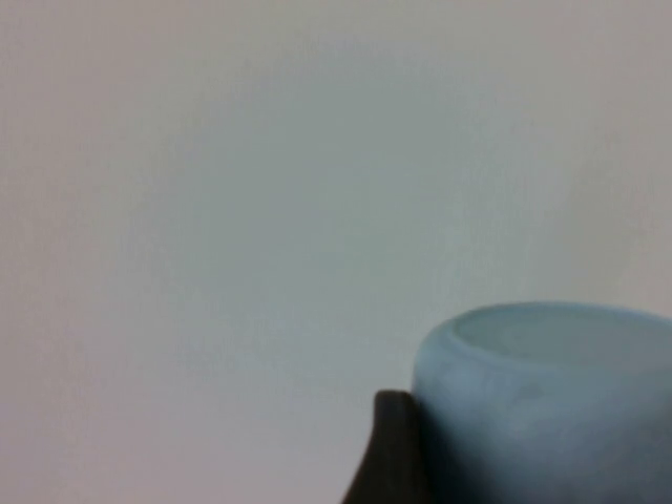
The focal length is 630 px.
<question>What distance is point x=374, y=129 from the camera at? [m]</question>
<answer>0.304 meters.</answer>
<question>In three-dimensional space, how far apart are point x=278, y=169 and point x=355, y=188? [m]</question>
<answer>0.039 meters.</answer>
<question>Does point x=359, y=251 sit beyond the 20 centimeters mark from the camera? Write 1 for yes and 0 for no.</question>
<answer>1</answer>
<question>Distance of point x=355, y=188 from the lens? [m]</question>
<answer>0.311 meters.</answer>
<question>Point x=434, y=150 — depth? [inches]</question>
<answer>12.0 inches.</answer>
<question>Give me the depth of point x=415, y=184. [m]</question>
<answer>0.307 meters.</answer>
